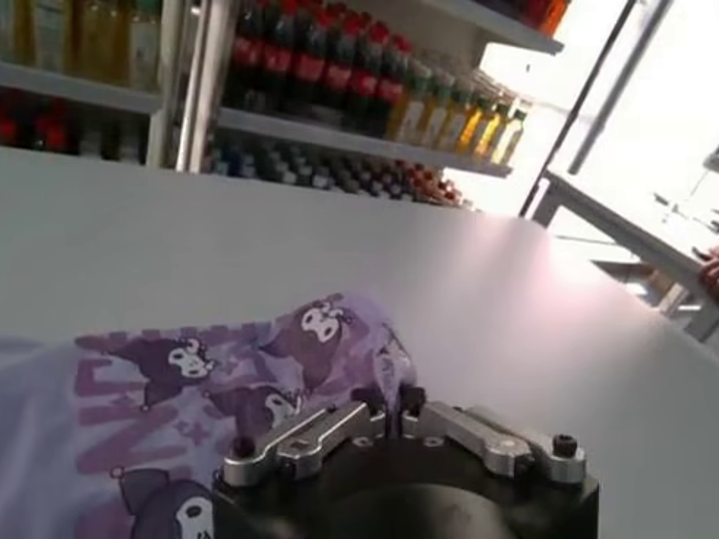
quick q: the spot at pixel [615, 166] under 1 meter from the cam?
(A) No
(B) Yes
A

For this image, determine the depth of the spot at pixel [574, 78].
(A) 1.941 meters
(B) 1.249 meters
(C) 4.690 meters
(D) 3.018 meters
A

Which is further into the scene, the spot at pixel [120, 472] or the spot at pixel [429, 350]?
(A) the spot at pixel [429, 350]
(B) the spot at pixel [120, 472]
A

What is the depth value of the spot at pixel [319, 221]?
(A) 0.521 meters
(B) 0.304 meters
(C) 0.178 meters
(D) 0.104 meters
A

